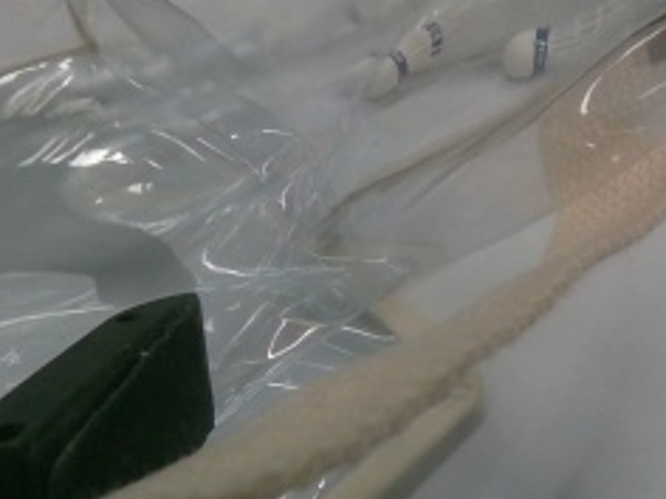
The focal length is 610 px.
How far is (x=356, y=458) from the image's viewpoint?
0.153m

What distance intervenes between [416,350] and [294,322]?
0.037 metres

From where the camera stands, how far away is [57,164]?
254 mm

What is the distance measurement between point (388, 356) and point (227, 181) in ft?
0.352

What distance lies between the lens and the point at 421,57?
299mm

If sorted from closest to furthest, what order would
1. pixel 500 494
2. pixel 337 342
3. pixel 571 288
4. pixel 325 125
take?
pixel 500 494, pixel 337 342, pixel 571 288, pixel 325 125

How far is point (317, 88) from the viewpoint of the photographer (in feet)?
0.966

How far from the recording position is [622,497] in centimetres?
15.4

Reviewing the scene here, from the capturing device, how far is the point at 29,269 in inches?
8.49

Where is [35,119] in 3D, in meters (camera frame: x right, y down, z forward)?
(-0.119, -0.052, 0.274)

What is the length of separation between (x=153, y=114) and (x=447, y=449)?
0.192 metres

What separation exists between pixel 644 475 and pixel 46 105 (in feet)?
0.885

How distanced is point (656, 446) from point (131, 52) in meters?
0.283

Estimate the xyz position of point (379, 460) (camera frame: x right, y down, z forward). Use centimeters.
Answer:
(1.2, 5.4, 15.4)

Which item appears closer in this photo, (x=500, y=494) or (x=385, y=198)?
(x=500, y=494)

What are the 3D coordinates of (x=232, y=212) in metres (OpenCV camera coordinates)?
(-0.035, -0.013, 0.234)

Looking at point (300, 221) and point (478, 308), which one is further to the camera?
point (300, 221)

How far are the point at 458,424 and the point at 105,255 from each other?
0.130 m

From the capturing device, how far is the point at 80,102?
28.3cm

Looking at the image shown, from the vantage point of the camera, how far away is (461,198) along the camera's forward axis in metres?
0.239

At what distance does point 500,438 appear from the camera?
6.60 inches

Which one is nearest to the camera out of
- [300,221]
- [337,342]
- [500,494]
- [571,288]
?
[500,494]

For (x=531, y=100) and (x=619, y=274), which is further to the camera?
(x=531, y=100)
